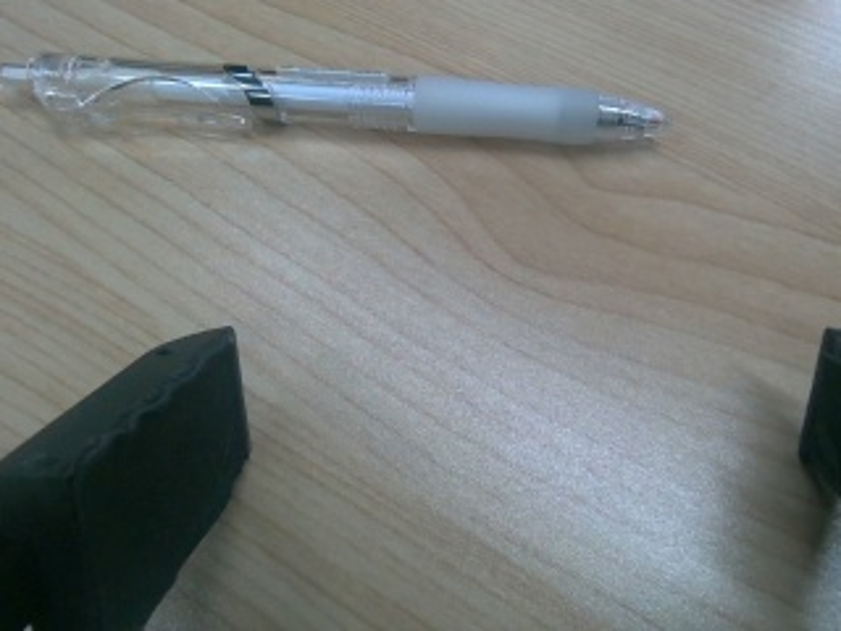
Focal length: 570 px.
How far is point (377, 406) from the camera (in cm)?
10.1
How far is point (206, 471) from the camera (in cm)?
7.4
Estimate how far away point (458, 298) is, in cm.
11.0
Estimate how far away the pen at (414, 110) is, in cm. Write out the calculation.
True span ≈ 15.0 cm
Endpoints: (0, 86), (666, 125)
Span in pixels = √((666 − 0)² + (125 − 86)²) = 667 px
Distance from the camera = focal length × true span ÷ span in pixels = 570 × 15.0 ÷ 667 = 12.8 cm
